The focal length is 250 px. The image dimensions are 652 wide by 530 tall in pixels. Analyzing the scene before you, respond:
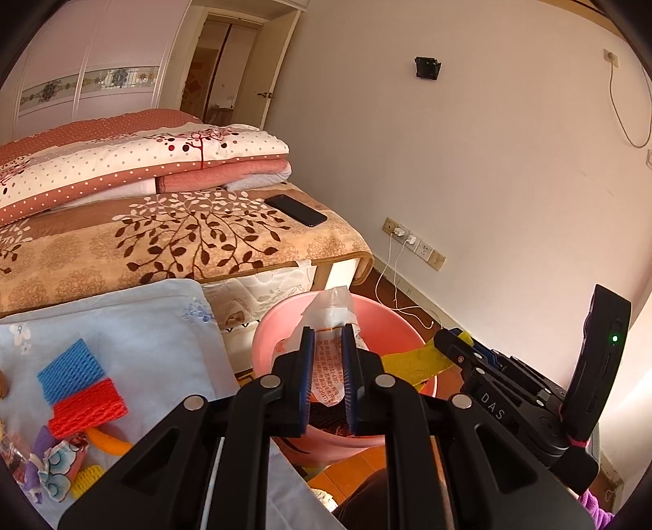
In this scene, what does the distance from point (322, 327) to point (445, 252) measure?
1.232 m

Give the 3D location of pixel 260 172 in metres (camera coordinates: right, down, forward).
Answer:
(-0.178, -0.259, 0.625)

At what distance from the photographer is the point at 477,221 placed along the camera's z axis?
103.4 cm

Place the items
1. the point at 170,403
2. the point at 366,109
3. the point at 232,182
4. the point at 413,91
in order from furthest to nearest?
the point at 366,109 > the point at 413,91 > the point at 232,182 > the point at 170,403

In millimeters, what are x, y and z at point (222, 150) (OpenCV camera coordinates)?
(-243, -275, 502)

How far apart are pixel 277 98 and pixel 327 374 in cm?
260.7

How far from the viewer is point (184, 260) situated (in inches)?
14.35

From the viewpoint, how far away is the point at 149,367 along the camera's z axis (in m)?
0.205

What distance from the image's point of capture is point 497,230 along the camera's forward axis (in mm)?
968

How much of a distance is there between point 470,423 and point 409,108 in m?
1.502

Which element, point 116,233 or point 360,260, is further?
point 360,260

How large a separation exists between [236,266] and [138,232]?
0.656ft

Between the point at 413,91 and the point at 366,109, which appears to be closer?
the point at 413,91

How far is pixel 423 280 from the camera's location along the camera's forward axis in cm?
130.1

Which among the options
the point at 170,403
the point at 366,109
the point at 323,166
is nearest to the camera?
the point at 170,403

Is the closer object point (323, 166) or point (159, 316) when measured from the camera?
point (159, 316)

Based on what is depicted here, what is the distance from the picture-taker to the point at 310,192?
74.59 inches

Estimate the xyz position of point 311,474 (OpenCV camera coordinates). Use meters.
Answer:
(-0.025, 0.339, 0.312)

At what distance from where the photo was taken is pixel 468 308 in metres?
1.135

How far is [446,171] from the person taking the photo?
1093 mm

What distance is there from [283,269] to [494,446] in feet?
1.625

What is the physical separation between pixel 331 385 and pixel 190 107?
358.8cm

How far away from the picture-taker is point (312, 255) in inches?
20.59
